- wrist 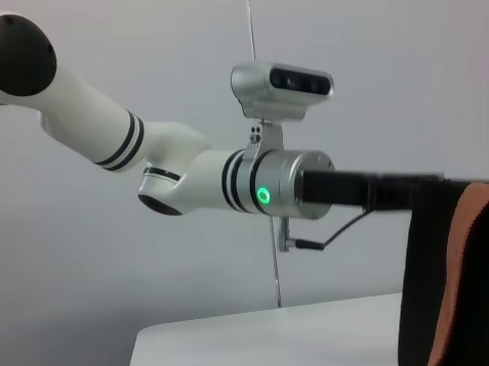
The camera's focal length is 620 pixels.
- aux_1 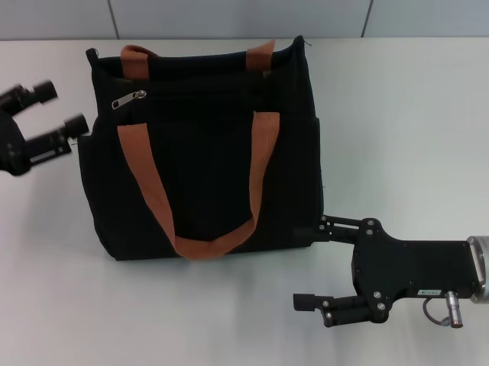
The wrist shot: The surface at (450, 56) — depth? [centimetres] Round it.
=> 85 cm
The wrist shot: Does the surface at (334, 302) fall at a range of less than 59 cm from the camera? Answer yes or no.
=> no
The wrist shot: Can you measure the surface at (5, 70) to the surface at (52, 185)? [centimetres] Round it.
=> 39 cm
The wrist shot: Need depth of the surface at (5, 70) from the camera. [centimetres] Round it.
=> 46 cm
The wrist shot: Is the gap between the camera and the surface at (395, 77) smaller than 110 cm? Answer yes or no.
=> yes
